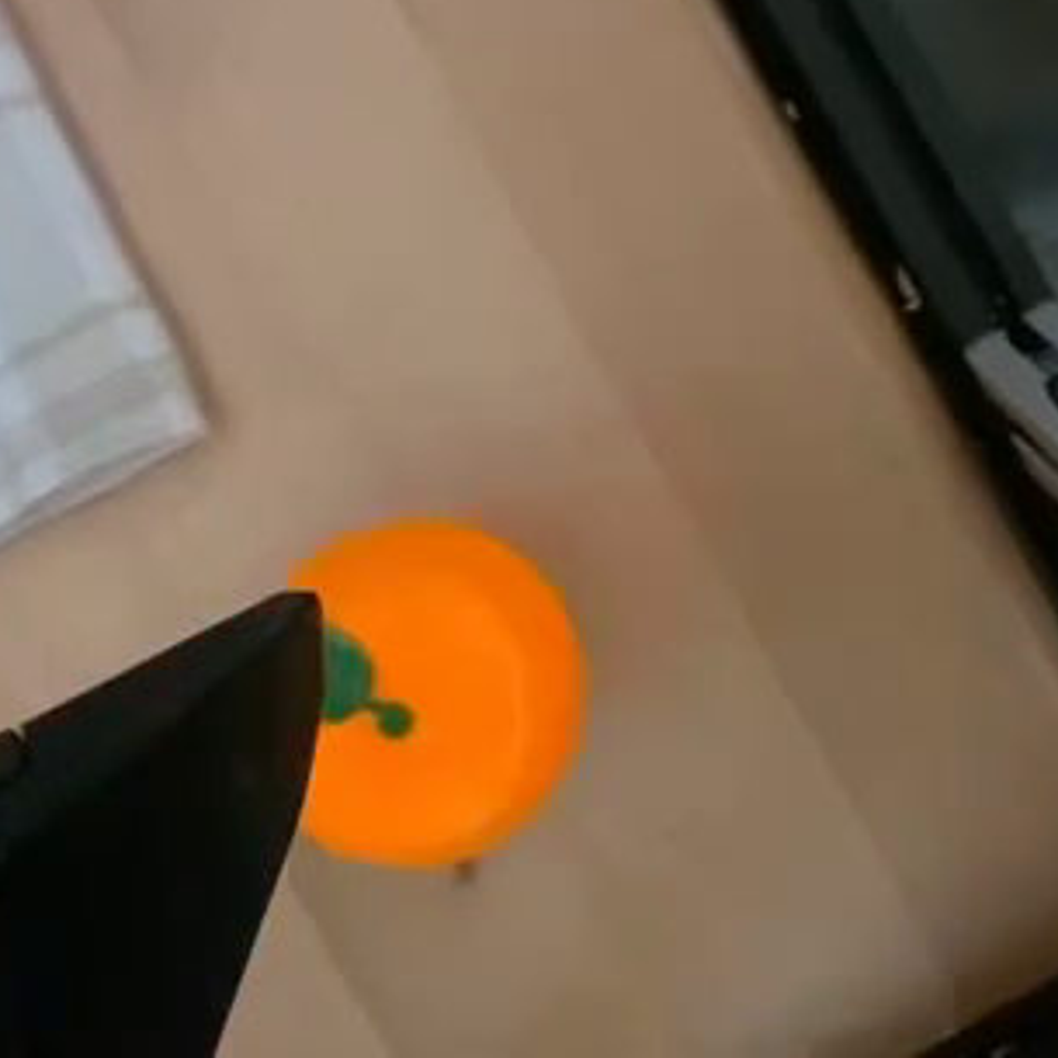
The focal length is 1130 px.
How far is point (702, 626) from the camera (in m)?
0.190
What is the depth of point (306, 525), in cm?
18.9
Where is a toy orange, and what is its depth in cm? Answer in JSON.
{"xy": [452, 653], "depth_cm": 14.9}
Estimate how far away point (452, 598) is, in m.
0.151
